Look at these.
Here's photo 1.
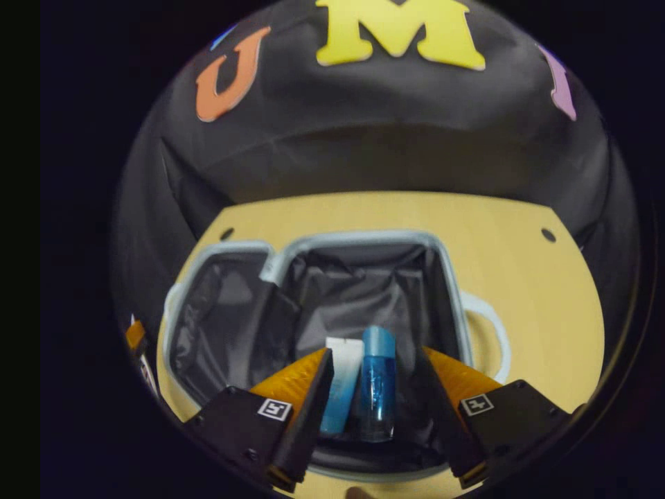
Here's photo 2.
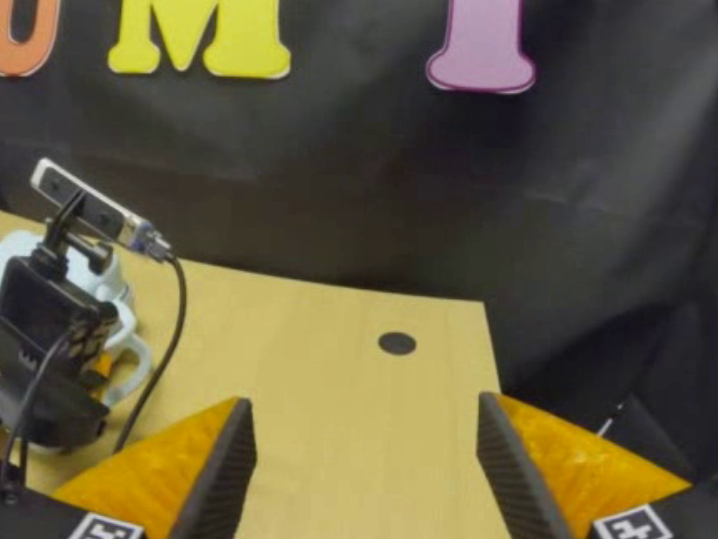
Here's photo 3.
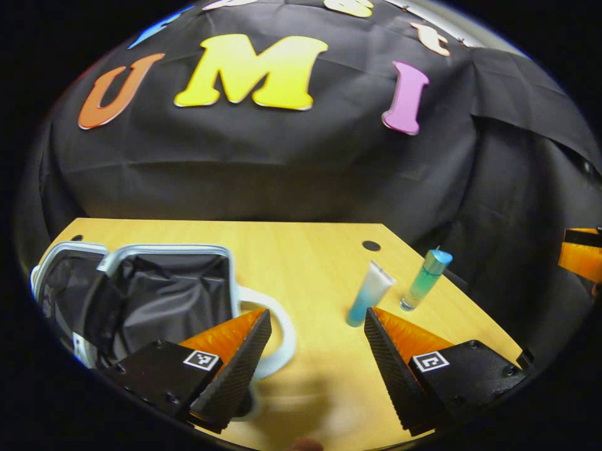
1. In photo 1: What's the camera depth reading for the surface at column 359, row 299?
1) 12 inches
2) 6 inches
1
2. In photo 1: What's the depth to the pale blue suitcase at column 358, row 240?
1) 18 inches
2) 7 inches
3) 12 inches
3
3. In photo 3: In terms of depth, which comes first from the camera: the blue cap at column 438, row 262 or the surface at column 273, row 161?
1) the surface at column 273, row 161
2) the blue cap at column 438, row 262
2
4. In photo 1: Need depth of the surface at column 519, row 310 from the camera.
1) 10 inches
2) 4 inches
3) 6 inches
1
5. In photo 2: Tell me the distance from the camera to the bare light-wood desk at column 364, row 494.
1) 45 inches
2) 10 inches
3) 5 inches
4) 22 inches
4
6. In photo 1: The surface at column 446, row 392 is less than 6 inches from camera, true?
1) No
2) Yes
2
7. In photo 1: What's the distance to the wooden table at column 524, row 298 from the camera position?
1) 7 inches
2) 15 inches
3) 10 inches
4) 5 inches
3
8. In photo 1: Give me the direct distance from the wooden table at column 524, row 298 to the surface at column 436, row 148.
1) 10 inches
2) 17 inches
2
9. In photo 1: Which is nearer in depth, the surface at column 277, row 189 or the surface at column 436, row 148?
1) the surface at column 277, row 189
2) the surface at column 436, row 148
2
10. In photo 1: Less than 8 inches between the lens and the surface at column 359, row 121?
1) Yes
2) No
2
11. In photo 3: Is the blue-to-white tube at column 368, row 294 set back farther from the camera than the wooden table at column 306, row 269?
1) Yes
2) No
2
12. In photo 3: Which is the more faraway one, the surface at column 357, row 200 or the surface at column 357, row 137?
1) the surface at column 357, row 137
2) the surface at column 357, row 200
2
